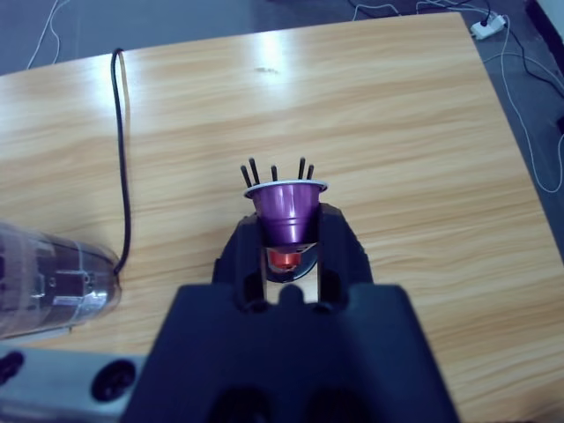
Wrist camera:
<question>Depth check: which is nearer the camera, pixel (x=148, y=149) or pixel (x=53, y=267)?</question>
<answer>pixel (x=53, y=267)</answer>
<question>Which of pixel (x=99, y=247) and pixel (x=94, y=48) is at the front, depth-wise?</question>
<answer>pixel (x=99, y=247)</answer>
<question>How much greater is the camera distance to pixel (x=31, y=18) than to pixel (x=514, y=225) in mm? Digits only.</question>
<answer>949</answer>
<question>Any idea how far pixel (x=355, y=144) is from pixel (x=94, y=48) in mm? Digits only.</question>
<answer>1608</answer>
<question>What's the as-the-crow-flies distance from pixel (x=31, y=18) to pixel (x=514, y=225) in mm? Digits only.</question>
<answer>2292</answer>
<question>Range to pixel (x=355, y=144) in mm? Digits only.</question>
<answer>402</answer>
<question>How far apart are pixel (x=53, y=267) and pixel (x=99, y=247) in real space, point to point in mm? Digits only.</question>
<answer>112</answer>
